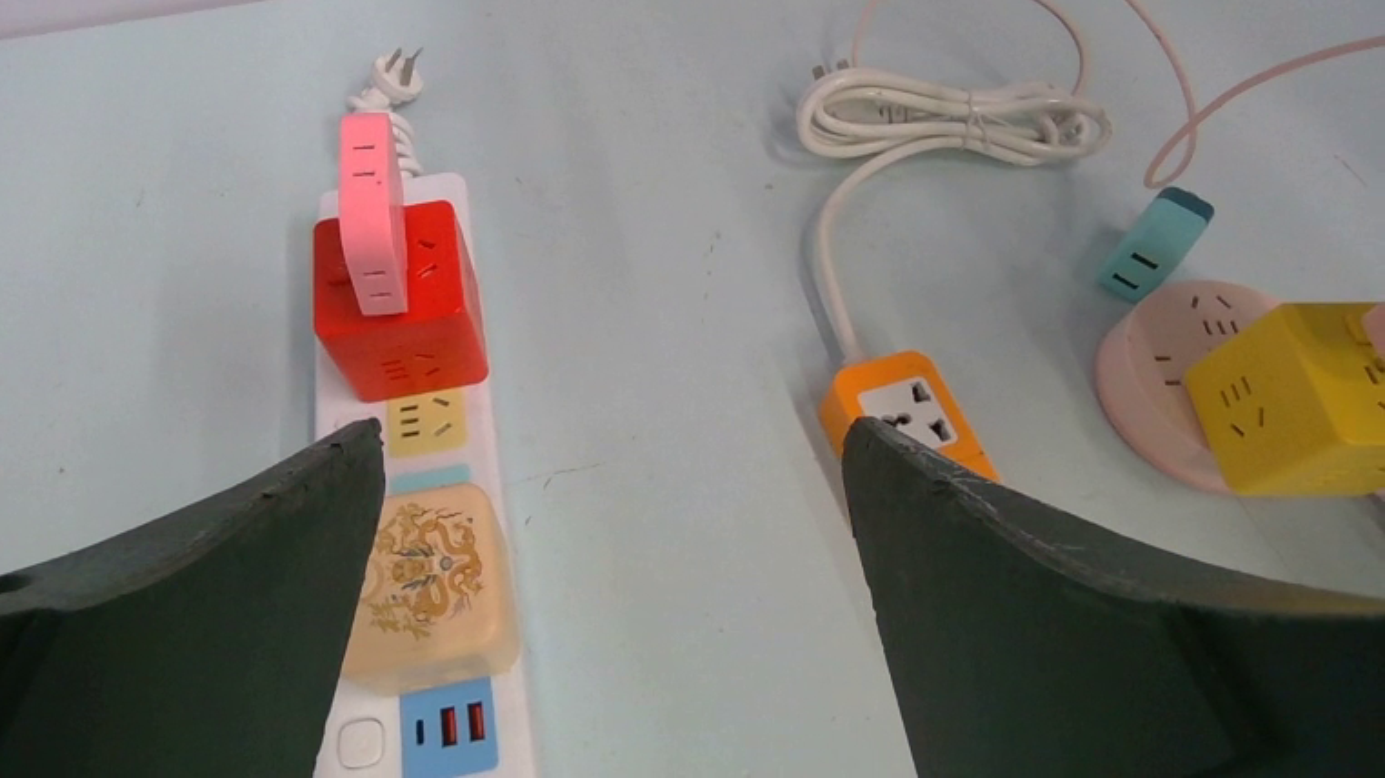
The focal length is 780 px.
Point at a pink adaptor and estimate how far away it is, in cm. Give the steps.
Location: (371, 188)
Opposite edges: (366, 113), (375, 314)
Size in pixels = sqrt((375 - 366)^2 + (314 - 113)^2) = 201 px
Real size: about 7.2 cm
Depth = focal length * real size / size in pixels = 780 * 7.2 / 201 = 27.9 cm
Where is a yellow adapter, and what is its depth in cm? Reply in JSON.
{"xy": [1285, 388], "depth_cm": 29.3}
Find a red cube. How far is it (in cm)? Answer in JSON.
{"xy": [413, 351], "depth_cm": 32.0}
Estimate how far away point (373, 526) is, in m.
0.145
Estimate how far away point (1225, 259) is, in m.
0.420
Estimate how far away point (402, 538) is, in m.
0.257
